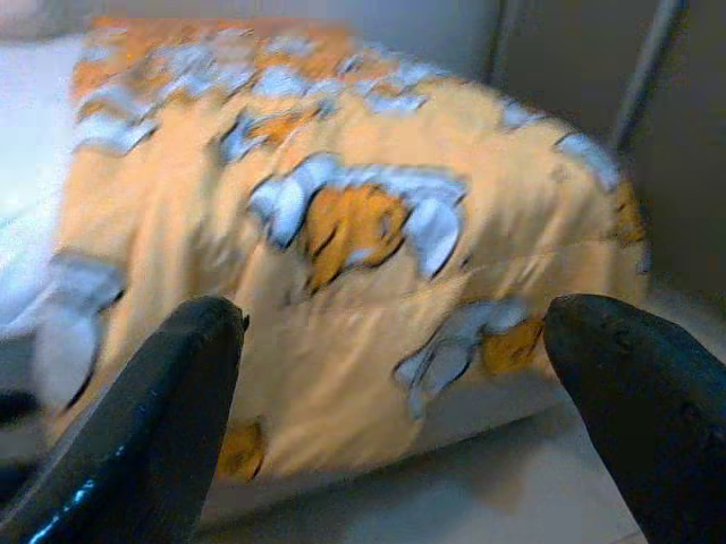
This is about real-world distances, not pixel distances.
the point at (159, 170)–the point at (146, 430) distance	523 millimeters
depth at the point at (66, 264)	458 millimeters
camera depth of the point at (418, 406)	605 millimeters
